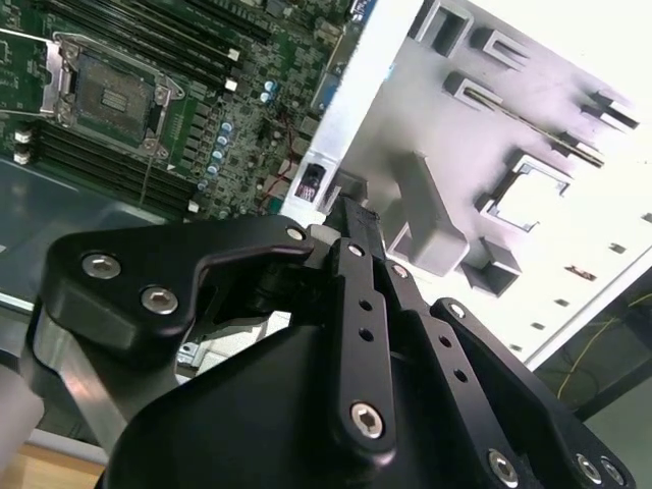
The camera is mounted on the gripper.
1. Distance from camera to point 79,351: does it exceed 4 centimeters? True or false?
true
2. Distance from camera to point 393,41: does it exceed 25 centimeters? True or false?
false
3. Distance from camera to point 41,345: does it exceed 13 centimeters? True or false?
false
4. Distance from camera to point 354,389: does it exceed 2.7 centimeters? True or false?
true
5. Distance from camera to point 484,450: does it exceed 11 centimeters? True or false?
false
